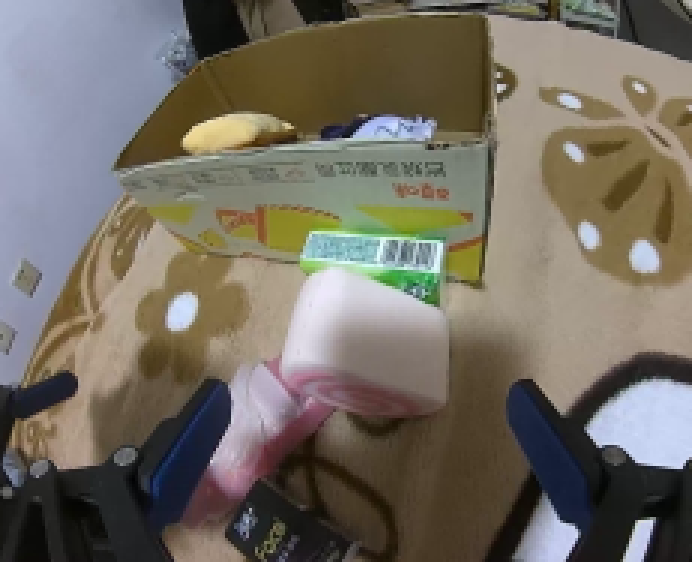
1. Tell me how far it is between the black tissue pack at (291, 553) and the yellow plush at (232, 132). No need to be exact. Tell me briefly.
Approximately 0.26 meters.
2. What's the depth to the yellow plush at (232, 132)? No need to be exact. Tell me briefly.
Maybe 0.22 meters.
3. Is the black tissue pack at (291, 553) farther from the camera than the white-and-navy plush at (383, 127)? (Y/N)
N.
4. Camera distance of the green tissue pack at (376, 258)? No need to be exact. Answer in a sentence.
I'd estimate 0.17 meters.
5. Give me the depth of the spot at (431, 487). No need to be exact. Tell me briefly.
Roughly 0.15 meters.
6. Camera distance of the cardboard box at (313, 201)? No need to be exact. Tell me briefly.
0.17 meters or so.
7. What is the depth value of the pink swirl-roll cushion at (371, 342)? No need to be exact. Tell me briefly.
0.15 meters.
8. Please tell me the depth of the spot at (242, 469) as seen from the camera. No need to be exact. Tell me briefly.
Depth: 0.17 meters.
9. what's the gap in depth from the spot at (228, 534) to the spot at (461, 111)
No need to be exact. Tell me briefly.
Something like 0.10 meters.
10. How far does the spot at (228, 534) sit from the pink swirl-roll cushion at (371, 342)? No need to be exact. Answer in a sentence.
My estimate is 0.14 meters.
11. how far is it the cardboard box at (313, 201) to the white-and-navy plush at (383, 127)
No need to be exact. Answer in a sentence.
I get 0.08 meters.
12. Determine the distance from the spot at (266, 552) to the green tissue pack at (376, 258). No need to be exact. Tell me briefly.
Best guess: 0.16 meters.
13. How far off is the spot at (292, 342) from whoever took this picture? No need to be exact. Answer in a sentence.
Its depth is about 0.14 meters.
